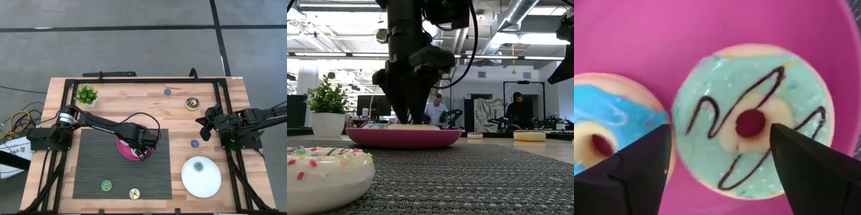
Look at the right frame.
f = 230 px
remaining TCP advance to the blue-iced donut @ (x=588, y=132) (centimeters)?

0.9 centimeters

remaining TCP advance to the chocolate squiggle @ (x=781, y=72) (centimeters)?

0.7 centimeters

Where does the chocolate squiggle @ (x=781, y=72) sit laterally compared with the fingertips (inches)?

right by 1.0 inches

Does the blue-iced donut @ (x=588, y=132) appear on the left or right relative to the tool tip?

left

